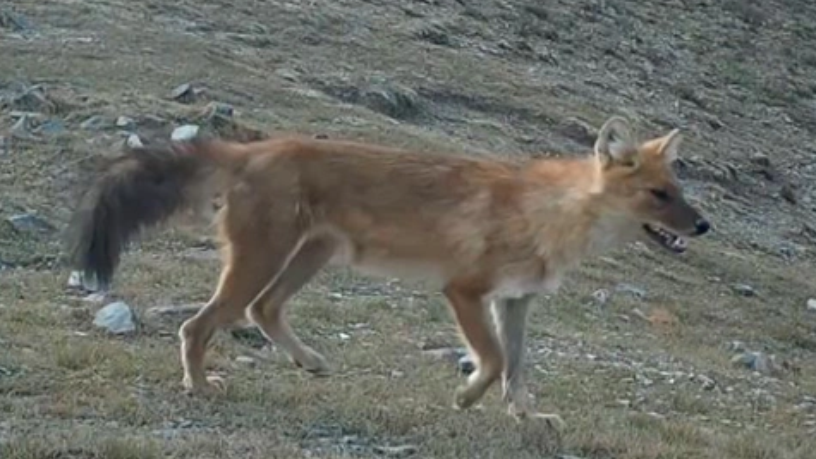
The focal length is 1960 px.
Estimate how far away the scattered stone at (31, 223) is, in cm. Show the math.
Opposite edges: (6, 221), (56, 228)
Actual size ≈ 40.5 cm
Apparent size = sqrt((56 - 6)^2 + (228 - 221)^2) = 50 px
Depth = focal length * actual size / apparent size = 1960 * 40.5 / 50 = 1587.6 cm
